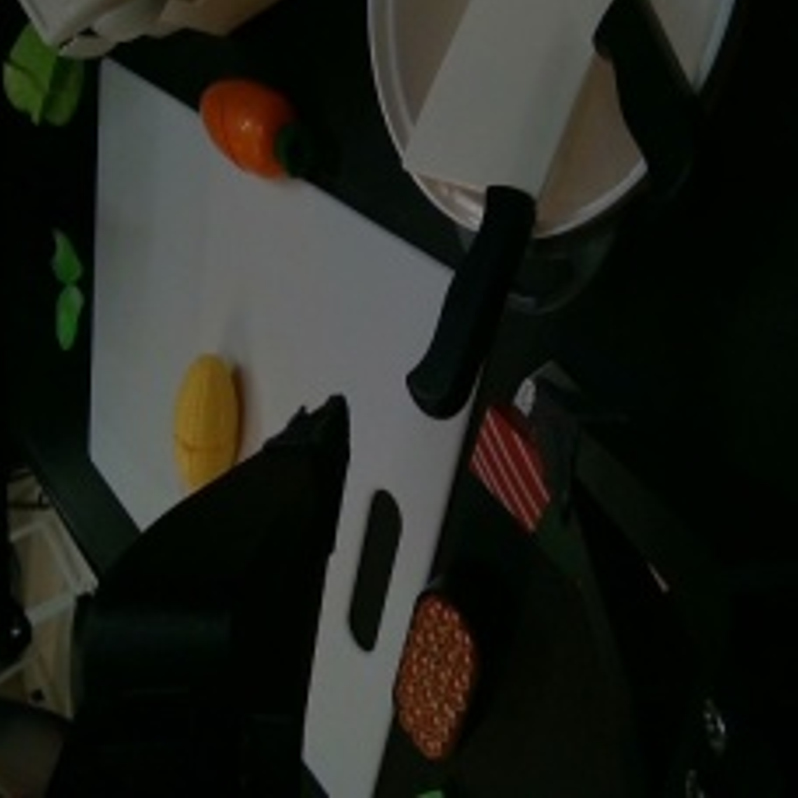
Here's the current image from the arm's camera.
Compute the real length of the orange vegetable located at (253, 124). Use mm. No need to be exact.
68 mm
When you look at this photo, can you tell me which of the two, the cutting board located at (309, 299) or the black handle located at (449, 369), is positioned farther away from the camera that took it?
The cutting board
